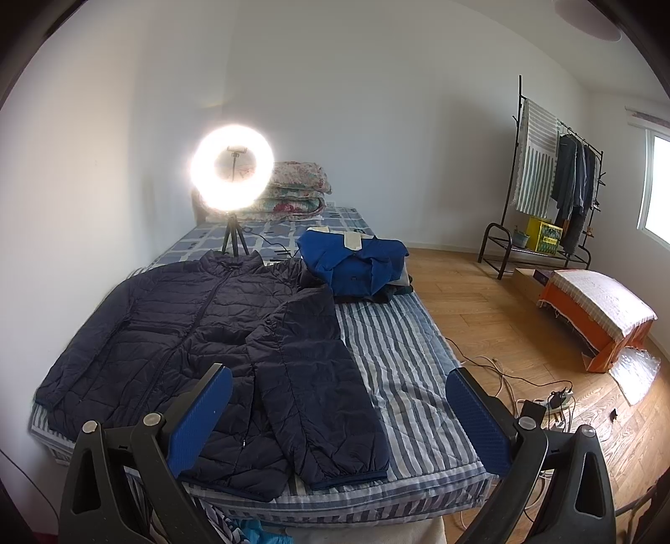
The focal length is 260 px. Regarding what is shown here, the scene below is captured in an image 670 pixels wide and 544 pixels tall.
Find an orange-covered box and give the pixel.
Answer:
(595, 318)

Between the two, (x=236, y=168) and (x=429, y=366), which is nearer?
(x=429, y=366)

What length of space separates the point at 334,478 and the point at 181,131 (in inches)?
58.26

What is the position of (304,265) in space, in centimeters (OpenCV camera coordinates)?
(-8.2, -6.4, 67.0)

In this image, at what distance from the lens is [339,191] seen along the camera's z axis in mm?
1841

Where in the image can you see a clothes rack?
[553,188]

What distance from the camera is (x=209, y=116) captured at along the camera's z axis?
1.228 meters

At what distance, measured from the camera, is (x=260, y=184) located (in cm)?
81.4

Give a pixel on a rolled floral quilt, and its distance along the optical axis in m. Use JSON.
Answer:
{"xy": [293, 188], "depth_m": 1.348}

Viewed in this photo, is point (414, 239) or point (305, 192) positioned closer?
point (305, 192)

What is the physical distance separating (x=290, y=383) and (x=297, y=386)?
0.013 m

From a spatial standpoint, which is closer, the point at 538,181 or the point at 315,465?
the point at 315,465

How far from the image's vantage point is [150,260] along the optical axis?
2.925ft

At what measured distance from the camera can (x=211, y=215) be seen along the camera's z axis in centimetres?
135.0

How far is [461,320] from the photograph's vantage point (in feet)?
4.005

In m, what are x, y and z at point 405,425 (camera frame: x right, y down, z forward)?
(0.117, 0.228, 0.379)

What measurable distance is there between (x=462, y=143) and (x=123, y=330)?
7.816ft

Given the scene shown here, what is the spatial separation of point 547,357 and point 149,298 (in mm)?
1695

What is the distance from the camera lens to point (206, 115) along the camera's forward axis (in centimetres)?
118.3

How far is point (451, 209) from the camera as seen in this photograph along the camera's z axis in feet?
6.510
